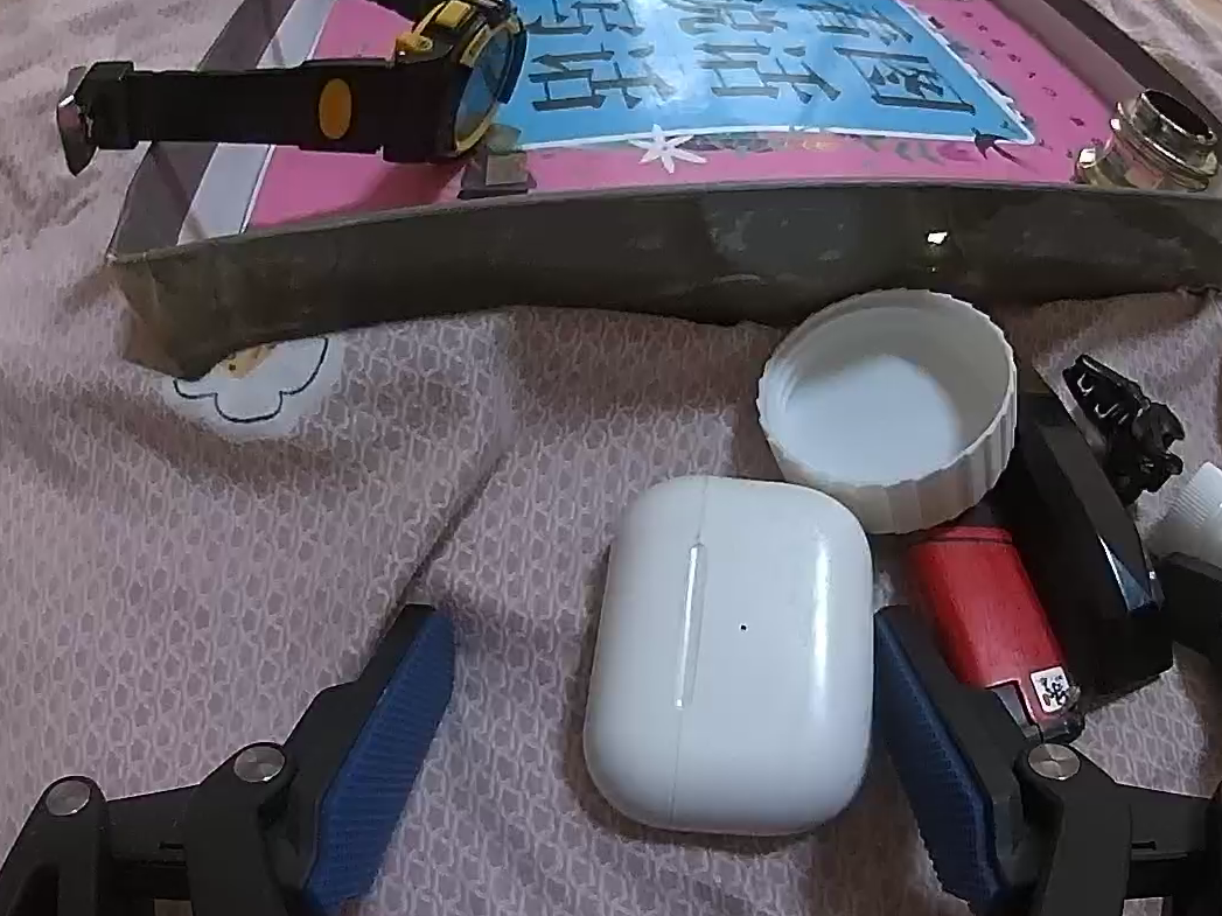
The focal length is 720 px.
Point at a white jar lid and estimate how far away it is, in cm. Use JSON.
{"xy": [891, 420], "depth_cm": 12.8}
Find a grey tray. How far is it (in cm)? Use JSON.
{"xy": [677, 257], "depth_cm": 12.9}
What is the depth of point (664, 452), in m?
0.14
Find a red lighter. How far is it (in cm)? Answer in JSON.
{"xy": [992, 620], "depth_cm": 11.4}
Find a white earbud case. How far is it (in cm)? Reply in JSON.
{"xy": [733, 655], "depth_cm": 10.1}
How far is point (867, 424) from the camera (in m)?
0.13
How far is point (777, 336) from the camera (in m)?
0.15
